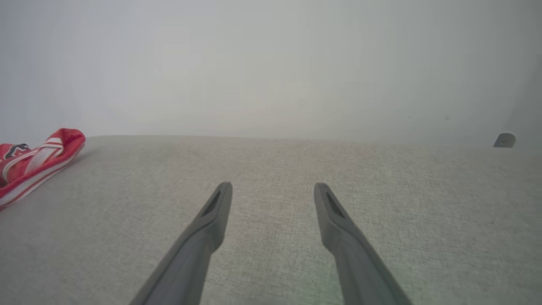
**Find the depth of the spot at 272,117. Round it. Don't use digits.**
forty-six centimetres

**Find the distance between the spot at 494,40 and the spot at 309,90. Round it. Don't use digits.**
twenty-eight centimetres

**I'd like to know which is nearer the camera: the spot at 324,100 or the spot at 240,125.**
the spot at 324,100

